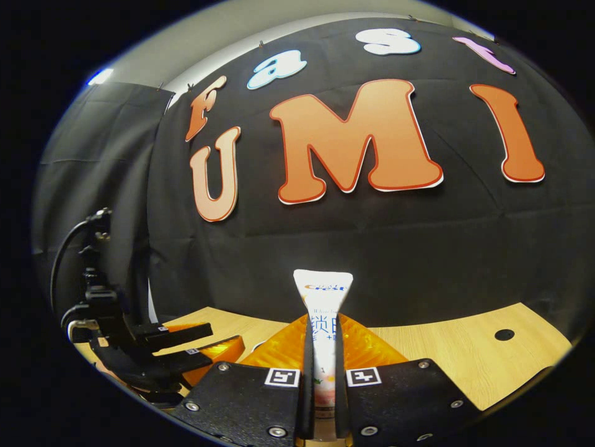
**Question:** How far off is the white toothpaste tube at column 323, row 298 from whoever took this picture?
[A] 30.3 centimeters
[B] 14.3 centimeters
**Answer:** B

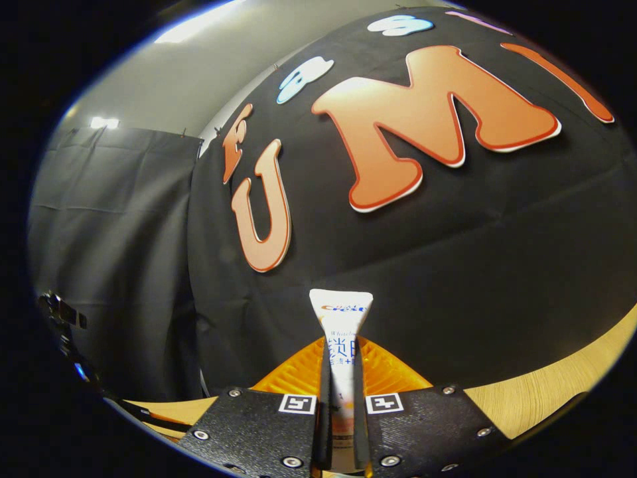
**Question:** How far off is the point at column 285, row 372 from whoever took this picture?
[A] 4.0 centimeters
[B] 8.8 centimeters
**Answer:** B

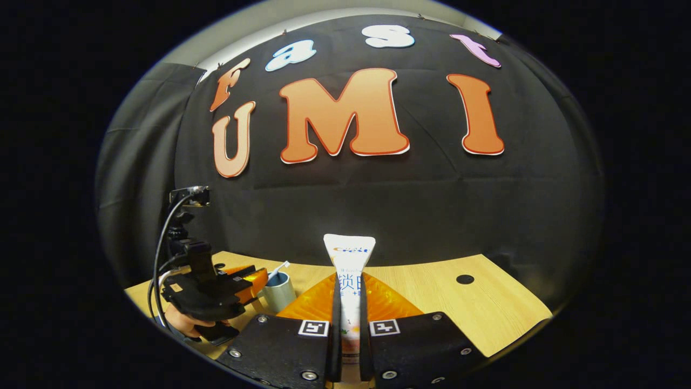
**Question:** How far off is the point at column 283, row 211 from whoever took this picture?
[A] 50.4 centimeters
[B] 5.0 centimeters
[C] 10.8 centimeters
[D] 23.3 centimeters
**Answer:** A

